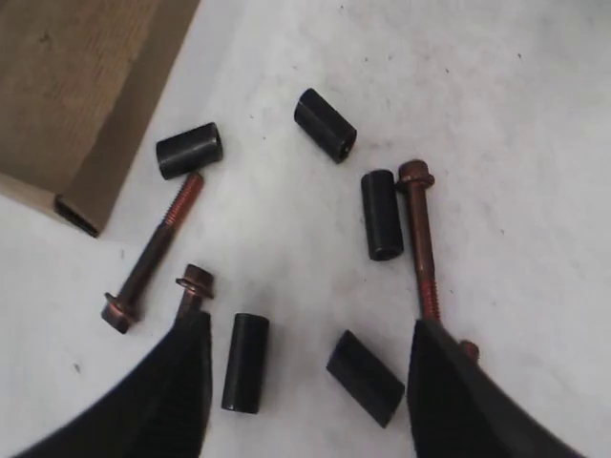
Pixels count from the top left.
Ignore everything else; how wide is the sleeves in centimeters? Format: JSON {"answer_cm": 1.5}
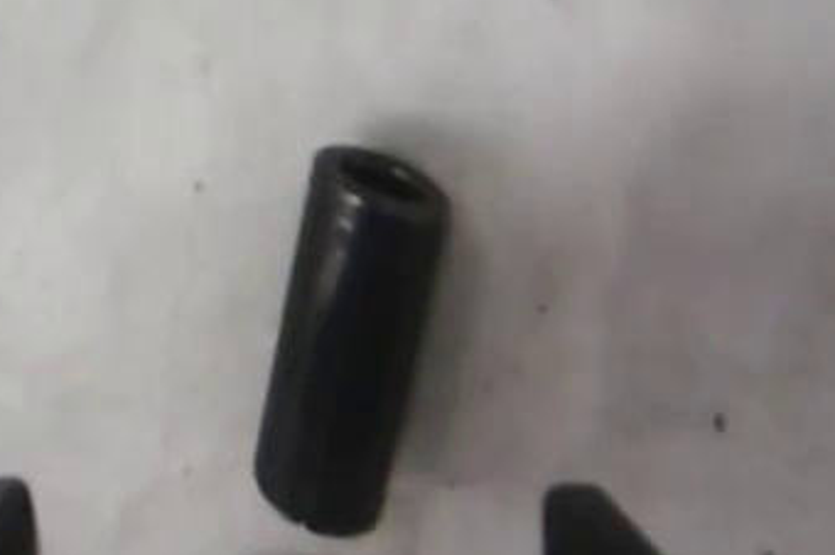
Ignore everything else; how wide is the black sleeve in centimeters? Format: JSON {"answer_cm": 1.6}
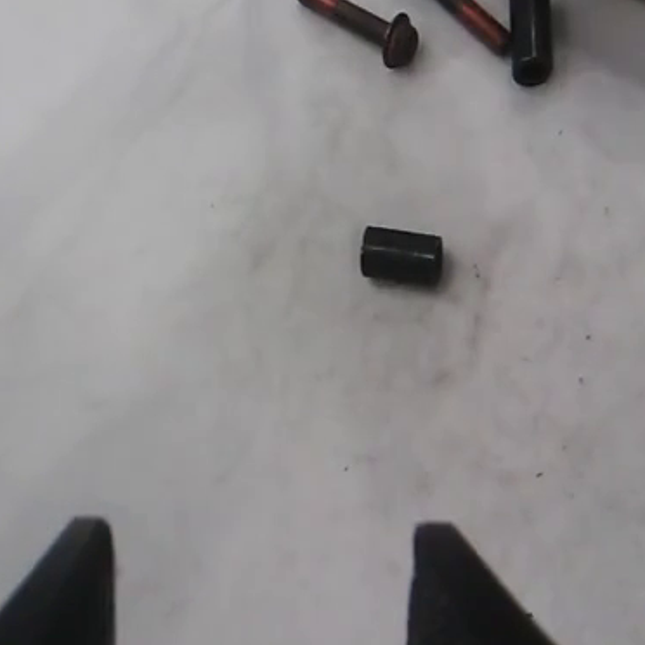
Ignore everything else; how wide is the loose sleeve in centimeters? Format: JSON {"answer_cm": 2.0}
